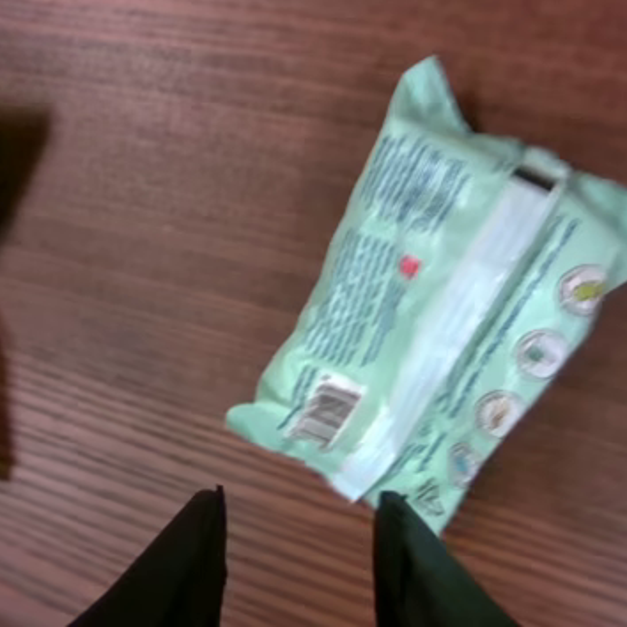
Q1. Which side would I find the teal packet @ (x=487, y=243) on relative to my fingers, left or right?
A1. Right

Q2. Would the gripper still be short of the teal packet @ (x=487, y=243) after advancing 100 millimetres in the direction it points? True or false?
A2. False

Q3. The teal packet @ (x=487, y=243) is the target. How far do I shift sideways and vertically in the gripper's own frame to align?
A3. Right 4.6 centimetres; up 2.7 centimetres

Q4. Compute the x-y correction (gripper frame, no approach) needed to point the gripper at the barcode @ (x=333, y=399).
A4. Right 1.0 centimetres; down 2.2 centimetres

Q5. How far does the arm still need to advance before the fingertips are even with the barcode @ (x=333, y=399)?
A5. Around 6.8 centimetres

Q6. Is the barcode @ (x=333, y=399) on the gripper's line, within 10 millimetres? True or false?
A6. False

